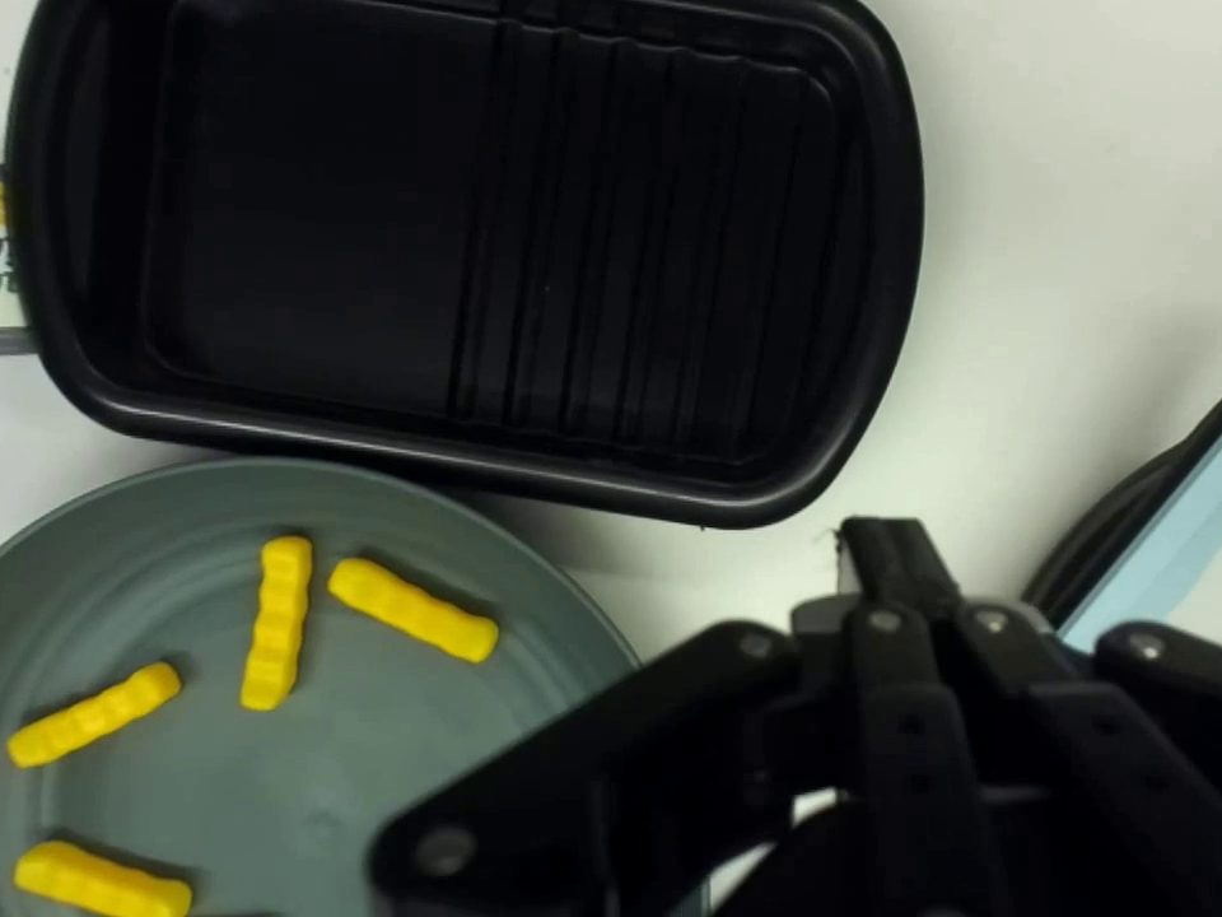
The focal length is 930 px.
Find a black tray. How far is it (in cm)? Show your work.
Position in the image: (467, 243)
Edges: (15, 263), (917, 263)
Apparent span = 917 - 15 = 902 px
Physical span ≈ 25.9 cm
Depth = focal length * physical span / apparent span = 930 * 25.9 / 902 = 26.7 cm
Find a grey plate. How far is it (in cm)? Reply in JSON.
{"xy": [247, 797], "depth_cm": 30.9}
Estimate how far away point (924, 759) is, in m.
0.092
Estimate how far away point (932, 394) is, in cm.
29.6
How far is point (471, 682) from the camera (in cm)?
30.5
